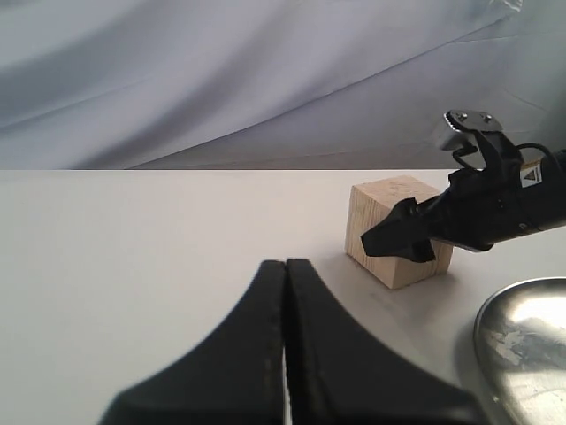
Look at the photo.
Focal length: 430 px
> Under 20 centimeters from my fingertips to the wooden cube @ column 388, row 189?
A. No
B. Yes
A. No
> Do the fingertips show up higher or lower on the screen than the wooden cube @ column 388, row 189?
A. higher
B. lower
B. lower
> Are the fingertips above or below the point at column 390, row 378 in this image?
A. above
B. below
A. above
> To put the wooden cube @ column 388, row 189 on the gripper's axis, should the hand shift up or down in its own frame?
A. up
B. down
B. down
